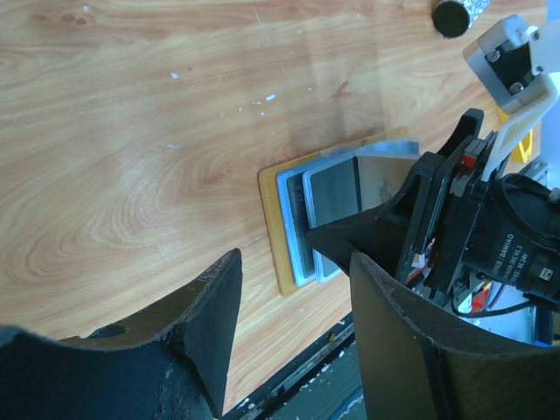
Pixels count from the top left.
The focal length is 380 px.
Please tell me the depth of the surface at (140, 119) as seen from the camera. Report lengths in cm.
21.1 centimetres
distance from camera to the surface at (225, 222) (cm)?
25.7 centimetres
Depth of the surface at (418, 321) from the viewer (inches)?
3.1 inches
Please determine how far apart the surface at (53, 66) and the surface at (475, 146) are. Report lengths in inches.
8.5 inches
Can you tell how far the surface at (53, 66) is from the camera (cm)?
18.3 centimetres
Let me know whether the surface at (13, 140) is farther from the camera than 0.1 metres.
yes
